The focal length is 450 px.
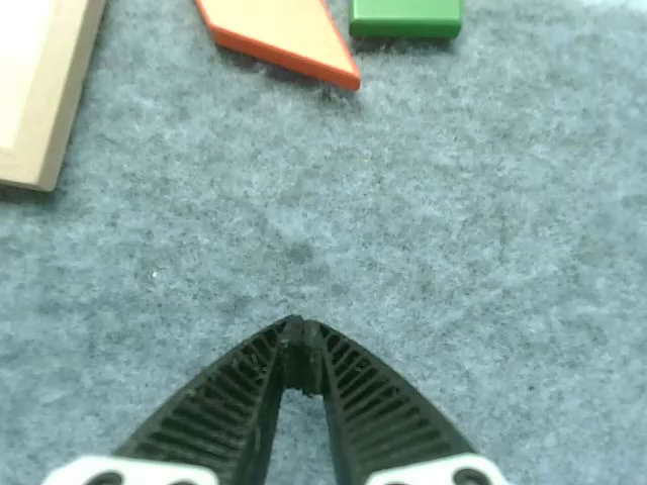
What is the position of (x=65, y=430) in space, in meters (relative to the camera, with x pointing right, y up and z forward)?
(-0.076, -0.053, 0.127)

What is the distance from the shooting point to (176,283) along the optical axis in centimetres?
13.5

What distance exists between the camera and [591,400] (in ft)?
0.443

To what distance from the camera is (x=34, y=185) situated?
0.129 meters

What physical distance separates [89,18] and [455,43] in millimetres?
115

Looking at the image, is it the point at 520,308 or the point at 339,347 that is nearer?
the point at 339,347

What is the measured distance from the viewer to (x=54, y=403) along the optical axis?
5.05 inches

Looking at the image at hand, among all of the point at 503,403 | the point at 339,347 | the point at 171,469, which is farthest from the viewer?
the point at 503,403

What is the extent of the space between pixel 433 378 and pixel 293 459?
4.6cm

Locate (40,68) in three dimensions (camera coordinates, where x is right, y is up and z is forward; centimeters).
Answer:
(-8.8, 5.2, 13.7)

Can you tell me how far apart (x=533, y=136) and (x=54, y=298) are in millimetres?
154

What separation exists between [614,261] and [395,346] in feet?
0.239

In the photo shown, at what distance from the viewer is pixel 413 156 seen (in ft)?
0.471

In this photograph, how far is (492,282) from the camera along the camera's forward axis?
5.47 inches

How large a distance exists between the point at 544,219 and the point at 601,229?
0.018 metres

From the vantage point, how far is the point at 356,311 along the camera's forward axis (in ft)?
0.445

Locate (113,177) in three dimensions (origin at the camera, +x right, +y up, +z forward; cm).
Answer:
(-6.7, 2.0, 13.8)

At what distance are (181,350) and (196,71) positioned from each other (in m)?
0.086

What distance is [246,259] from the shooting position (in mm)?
136

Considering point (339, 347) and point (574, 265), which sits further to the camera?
point (574, 265)

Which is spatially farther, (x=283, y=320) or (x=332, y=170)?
(x=332, y=170)

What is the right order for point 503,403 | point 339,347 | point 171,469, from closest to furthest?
point 171,469
point 339,347
point 503,403

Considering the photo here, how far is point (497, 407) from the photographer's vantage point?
13.4 cm
